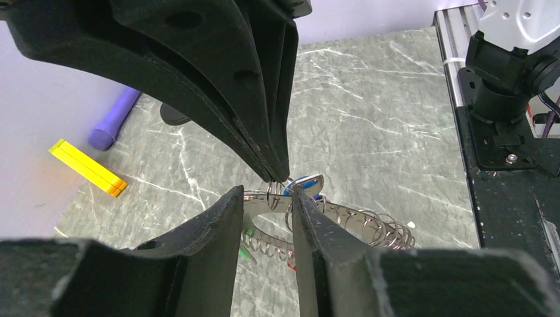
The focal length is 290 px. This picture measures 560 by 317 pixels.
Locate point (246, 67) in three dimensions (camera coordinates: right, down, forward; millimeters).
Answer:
(-10, -28, 86)

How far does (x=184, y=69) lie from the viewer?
8.6 centimetres

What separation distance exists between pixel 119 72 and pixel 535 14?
14.15 inches

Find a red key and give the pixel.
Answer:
(293, 267)

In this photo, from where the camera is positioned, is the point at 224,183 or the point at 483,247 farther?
the point at 224,183

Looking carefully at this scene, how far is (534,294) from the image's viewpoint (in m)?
0.031

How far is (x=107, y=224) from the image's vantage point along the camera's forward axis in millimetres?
514

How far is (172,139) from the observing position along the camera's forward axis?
0.596m

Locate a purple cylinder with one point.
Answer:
(112, 122)

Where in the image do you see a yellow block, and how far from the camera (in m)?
[89,168], 0.522 m

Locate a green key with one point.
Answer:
(244, 251)

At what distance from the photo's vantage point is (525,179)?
0.357 meters

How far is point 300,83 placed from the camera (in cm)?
58.4

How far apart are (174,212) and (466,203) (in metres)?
0.439

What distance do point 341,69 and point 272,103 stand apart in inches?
19.40

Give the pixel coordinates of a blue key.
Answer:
(306, 184)

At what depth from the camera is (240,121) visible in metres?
0.111

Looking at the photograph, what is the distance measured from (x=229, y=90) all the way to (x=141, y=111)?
676 millimetres

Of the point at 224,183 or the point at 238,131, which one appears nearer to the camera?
the point at 238,131

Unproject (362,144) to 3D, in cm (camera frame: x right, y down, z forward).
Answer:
(13.4, -2.5, 46.0)

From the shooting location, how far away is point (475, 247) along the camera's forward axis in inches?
13.18
